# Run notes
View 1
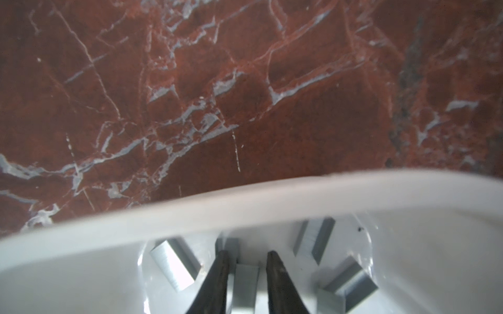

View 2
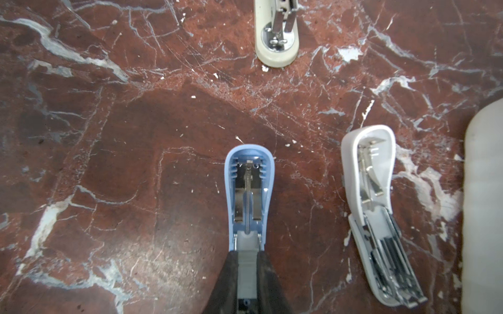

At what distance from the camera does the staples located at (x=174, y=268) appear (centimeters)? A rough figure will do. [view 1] 10 cm.
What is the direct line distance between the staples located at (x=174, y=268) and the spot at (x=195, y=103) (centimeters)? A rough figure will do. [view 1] 8 cm.
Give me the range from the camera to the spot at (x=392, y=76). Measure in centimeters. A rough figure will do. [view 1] 9 cm.
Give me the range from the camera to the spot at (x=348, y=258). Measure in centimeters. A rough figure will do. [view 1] 9 cm.
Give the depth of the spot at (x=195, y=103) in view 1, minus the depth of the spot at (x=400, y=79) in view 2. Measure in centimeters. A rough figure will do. -6 cm.
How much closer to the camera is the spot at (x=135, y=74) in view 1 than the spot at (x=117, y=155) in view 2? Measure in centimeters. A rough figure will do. 4 cm.
